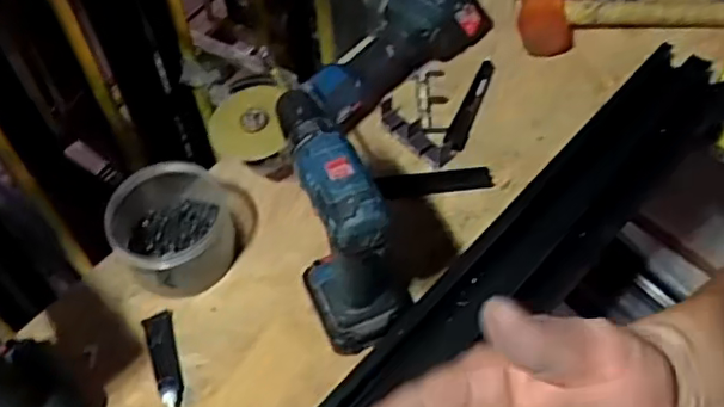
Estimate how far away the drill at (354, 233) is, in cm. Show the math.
Opposite edges: (303, 88), (365, 348)
True size ≈ 22.8 cm
Apparent size = √((365 − 303)² + (348 − 88)²) = 267 px
Focal length ≈ 710 px
Distance = focal length × true size ÷ apparent size = 710 × 22.8 ÷ 267 = 60.6 cm
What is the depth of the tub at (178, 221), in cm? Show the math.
Opposite edges: (169, 161), (169, 297)
True size ≈ 13.3 cm
Apparent size = 297 − 161 = 136 px
Distance = focal length × true size ÷ apparent size = 710 × 13.3 ÷ 136 = 69.4 cm
